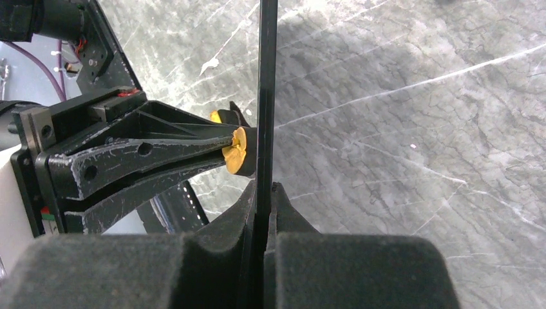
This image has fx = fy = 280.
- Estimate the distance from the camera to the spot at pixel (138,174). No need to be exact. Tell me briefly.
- I'd estimate 17 cm.
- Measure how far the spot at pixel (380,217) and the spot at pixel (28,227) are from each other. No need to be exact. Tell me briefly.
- approx 24 cm
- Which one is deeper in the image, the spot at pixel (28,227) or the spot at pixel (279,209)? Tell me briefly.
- I think the spot at pixel (28,227).
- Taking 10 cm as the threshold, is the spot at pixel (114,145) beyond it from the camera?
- Yes.
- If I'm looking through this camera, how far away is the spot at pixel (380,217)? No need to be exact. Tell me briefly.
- That's 25 cm.
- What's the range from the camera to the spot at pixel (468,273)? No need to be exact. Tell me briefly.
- 22 cm, roughly.
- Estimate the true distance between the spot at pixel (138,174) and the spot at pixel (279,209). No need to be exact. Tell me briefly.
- My estimate is 11 cm.
